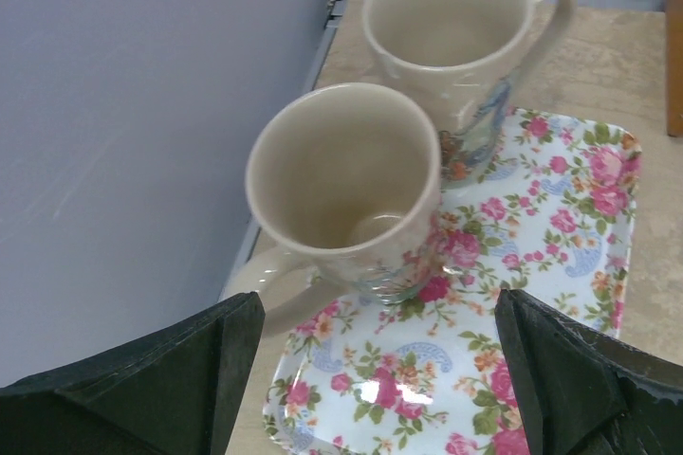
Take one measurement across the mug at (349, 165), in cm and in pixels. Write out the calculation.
Physical size ≈ 12.6 cm
Edges: (323, 306), (365, 83)
Size in pixels = √((365 - 323)² + (306 - 83)²) = 227 px
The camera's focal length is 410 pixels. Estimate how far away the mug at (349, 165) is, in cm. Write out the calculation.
Depth = focal length · physical size / size in pixels = 410 · 12.6 / 227 = 22.8 cm
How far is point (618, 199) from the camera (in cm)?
30.9
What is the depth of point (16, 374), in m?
0.210
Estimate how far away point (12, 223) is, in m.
0.198
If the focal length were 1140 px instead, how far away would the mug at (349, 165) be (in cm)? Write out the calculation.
Depth = focal length · physical size / size in pixels = 1140 · 12.6 / 227 = 63.3 cm
